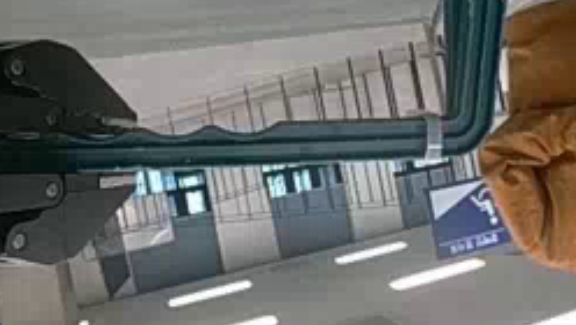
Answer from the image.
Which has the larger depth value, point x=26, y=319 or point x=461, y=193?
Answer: point x=26, y=319
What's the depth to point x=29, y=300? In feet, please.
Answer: 19.9
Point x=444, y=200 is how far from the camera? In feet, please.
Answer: 12.6
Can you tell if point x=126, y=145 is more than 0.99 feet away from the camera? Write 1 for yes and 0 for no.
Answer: 0
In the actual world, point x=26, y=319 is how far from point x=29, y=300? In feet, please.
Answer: 0.7
